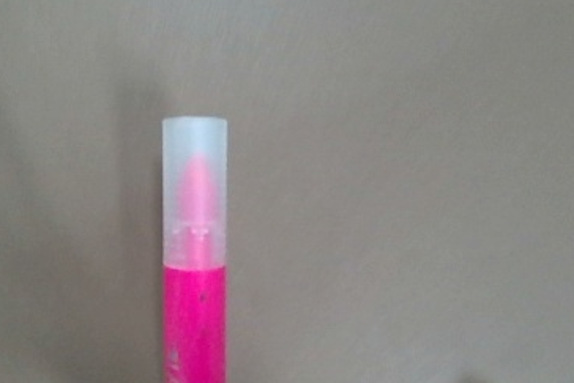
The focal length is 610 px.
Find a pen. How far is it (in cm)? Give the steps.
Location: (190, 364)
Edge pixels: (164, 358), (226, 358)
Size in pixels = 226 - 164 = 62 px
Actual size ≈ 1.5 cm
Distance from the camera = focal length * actual size / size in pixels = 610 * 1.5 / 62 = 14.8 cm
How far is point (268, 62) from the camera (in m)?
0.171
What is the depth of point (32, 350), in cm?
16.9
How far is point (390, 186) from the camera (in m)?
0.178
